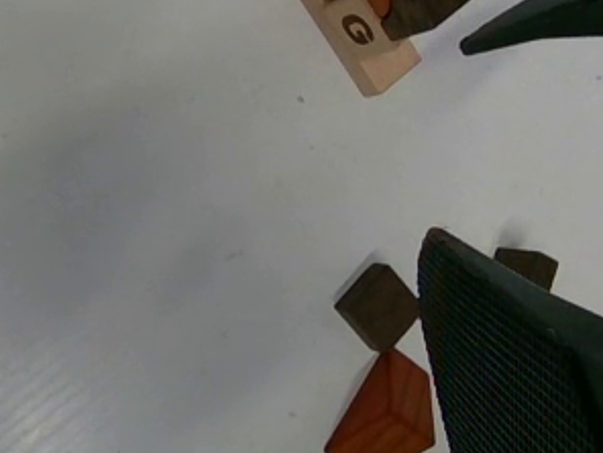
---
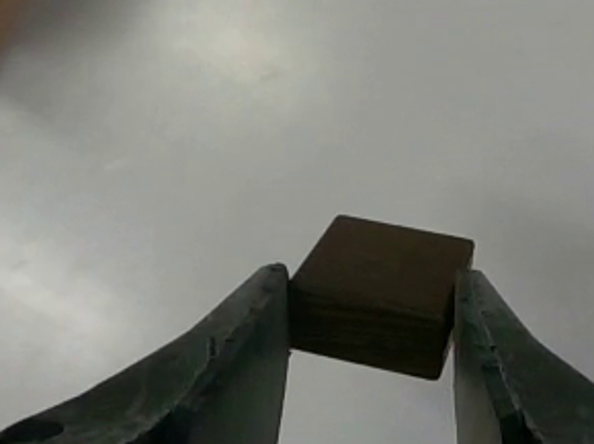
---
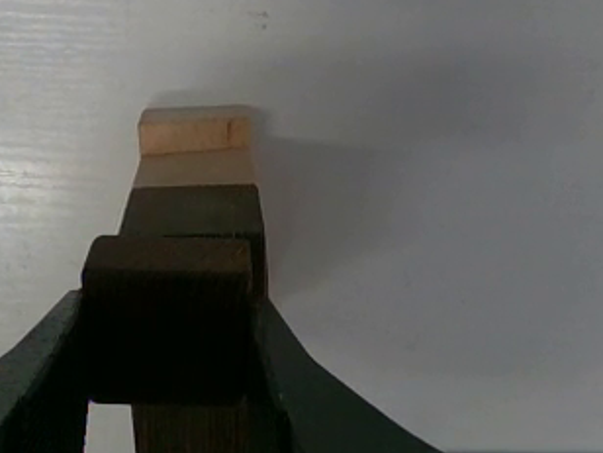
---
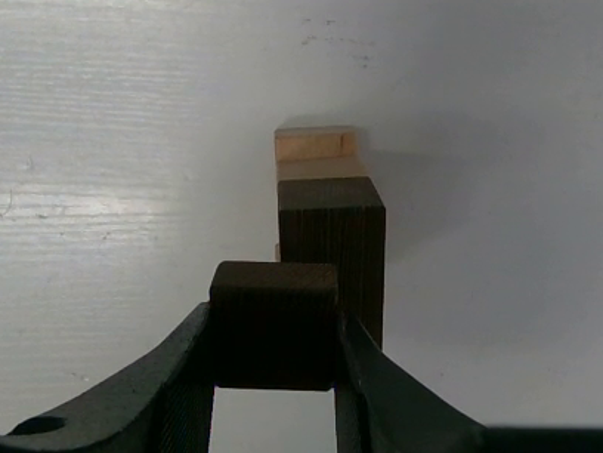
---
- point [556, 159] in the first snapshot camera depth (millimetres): 437
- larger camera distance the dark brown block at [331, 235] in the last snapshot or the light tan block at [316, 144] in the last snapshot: light tan block
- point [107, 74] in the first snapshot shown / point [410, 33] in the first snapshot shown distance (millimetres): 127
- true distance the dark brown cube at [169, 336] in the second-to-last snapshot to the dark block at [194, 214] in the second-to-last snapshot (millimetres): 34
